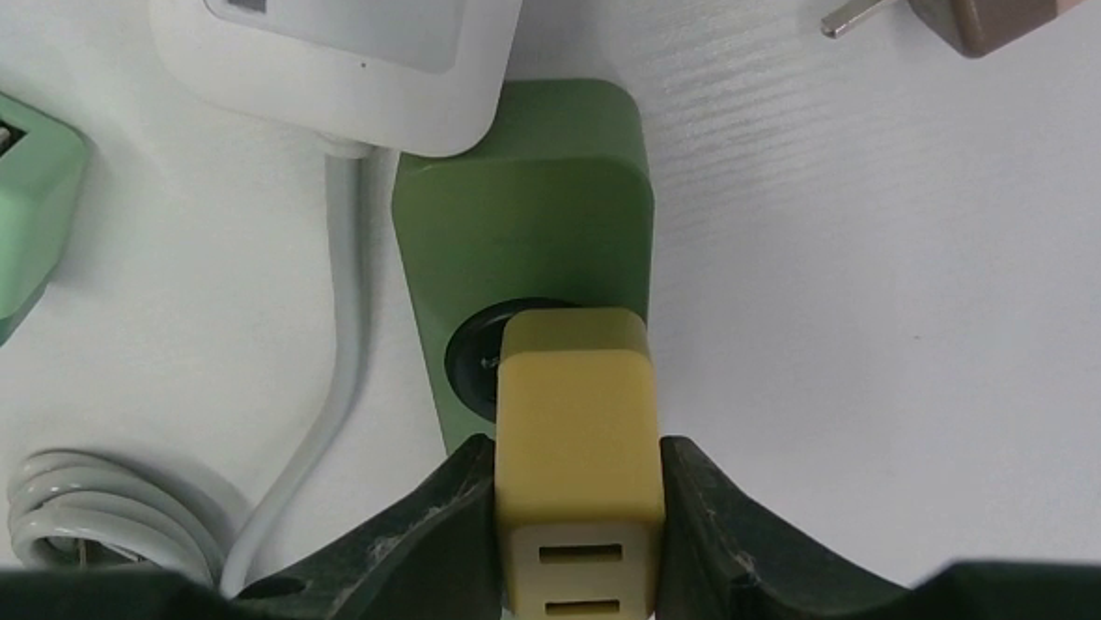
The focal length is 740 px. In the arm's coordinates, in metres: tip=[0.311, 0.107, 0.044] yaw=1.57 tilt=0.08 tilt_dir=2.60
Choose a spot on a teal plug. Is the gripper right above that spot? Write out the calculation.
Teal plug: at (43, 154)
Going straight down, the gripper lands at: (580, 435)
Error right in the picture ~ -0.094 m
Error up in the picture ~ 0.051 m
Picture right, in the arm's axes = (cos(yaw), sin(yaw)) = (cos(1.57), sin(1.57)) = (0.001, 1.000)
Picture up, in the arm's axes = (-sin(yaw), cos(yaw)) = (-1.000, 0.001)
Move = error right * picture right + error up * picture up = -0.094 * (0.001, 1.000) + 0.051 * (-1.000, 0.001) = (-0.051, -0.094) m
New position = tip + move = (0.311, 0.107) + (-0.051, -0.094) = (0.260, 0.013) m
Length of the move = sqrt((-0.051)**2 + (-0.094)**2) = 0.107 m
Lined up (within 0.02 m)? 0.107 >= 0.02, so no
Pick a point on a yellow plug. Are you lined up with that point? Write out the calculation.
Yellow plug: at (579, 479)
Going straight down, the gripper lands at: (580, 435)
Error right in the picture ~ 0.000 m
Error up in the picture ~ 0.028 m (measured in the arm's xy plane; from this camera angle, the point appears below the landing spot)
Picture right, in the arm's axes = (cos(yaw), sin(yaw)) = (cos(1.57), sin(1.57)) = (0.001, 1.000)
Picture up, in the arm's axes = (-sin(yaw), cos(yaw)) = (-1.000, 0.001)
Move = error right * picture right + error up * picture up = 0.000 * (0.001, 1.000) + 0.028 * (-1.000, 0.001) = (-0.028, 0.000) m
New position = tip + move = (0.311, 0.107) + (-0.028, 0.000) = (0.283, 0.107) m
Length of the move = sqrt((-0.028)**2 + 0.000**2) = 0.028 m
Lined up (within 0.02 m)? 0.028 >= 0.02, so no
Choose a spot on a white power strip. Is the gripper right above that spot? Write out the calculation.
White power strip: at (362, 42)
Going straight down, the gripper lands at: (580, 435)
Error right in the picture ~ -0.028 m
Error up in the picture ~ 0.077 m
Picture right, in the arm's axes = (cos(yaw), sin(yaw)) = (cos(1.57), sin(1.57)) = (0.001, 1.000)
Picture up, in the arm's axes = (-sin(yaw), cos(yaw)) = (-1.000, 0.001)
Move = error right * picture right + error up * picture up = -0.028 * (0.001, 1.000) + 0.077 * (-1.000, 0.001) = (-0.077, -0.028) m
New position = tip + move = (0.311, 0.107) + (-0.077, -0.028) = (0.234, 0.079) m
Length of the move = sqrt((-0.077)**2 + (-0.028)**2) = 0.082 m
Lined up (within 0.02 m)? 0.082 >= 0.02, so no
